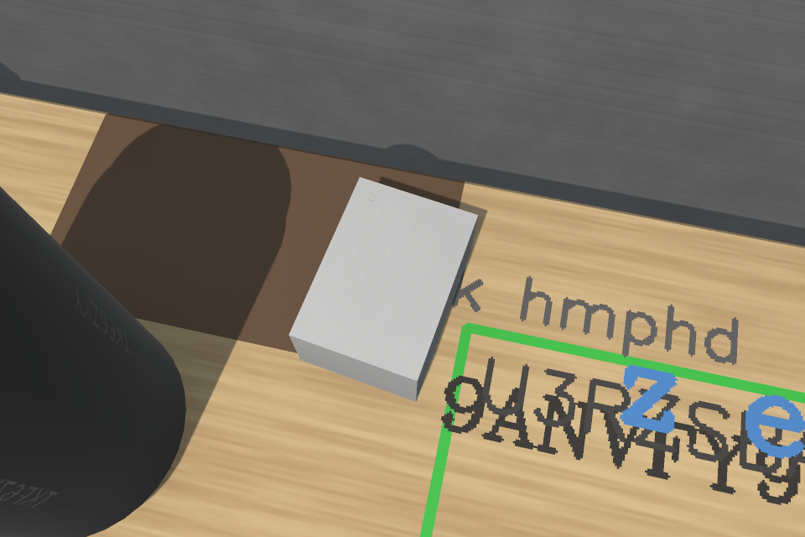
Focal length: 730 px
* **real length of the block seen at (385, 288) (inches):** 2.4
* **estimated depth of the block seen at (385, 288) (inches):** 8.6
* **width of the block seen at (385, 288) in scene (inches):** 1.6
